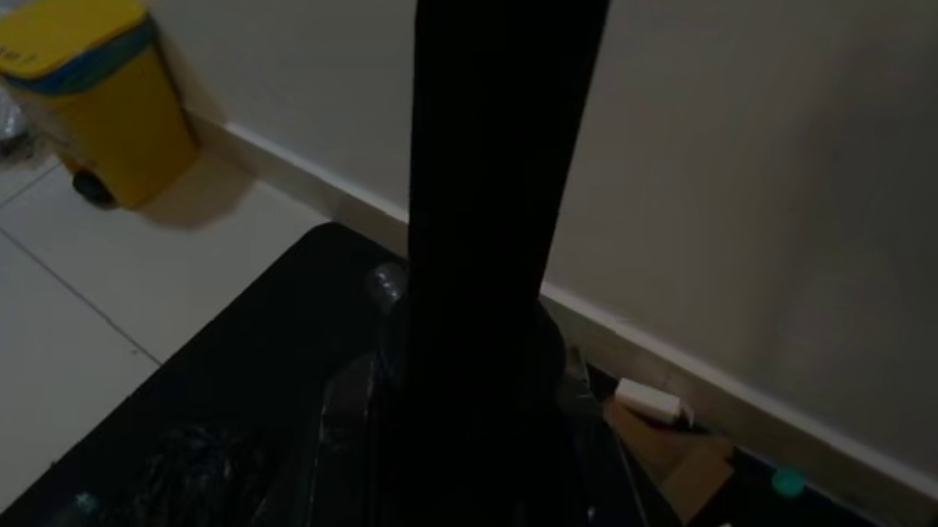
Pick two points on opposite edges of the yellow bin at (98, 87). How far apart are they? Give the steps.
Real span ≈ 20.6 cm
Edge pixels: (44, 134), (154, 41)
Span in pixels = √((154 − 44)² + (134 − 41)²) = 144 px
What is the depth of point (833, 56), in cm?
38.8
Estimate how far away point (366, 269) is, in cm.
86.2
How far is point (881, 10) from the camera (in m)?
0.358
